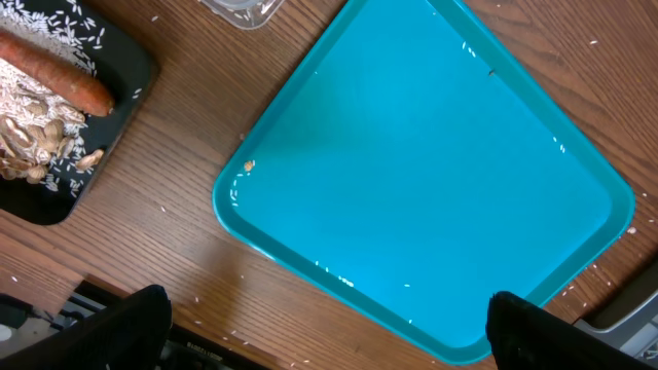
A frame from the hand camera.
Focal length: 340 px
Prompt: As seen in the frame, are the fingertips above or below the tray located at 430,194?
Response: The fingertips appear below the tray located at 430,194 in the frame.

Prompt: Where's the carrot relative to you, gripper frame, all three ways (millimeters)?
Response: Relative to the gripper's fingertips, the carrot is positioned 201 mm left, 31 mm up and 195 mm forward.

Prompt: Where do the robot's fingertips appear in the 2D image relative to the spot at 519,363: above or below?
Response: The robot's fingertips appear above the spot at 519,363 in the 2D image.

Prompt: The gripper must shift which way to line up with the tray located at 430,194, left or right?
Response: Relative to the gripper, the tray located at 430,194 is on the right.

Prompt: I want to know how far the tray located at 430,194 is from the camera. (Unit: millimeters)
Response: Looking through the camera, the tray located at 430,194 is about 363 mm away.

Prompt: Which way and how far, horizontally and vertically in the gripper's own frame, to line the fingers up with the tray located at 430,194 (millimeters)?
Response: To line the gripper up with the tray located at 430,194 in its own frame, it should move 108 mm right and 96 mm down.

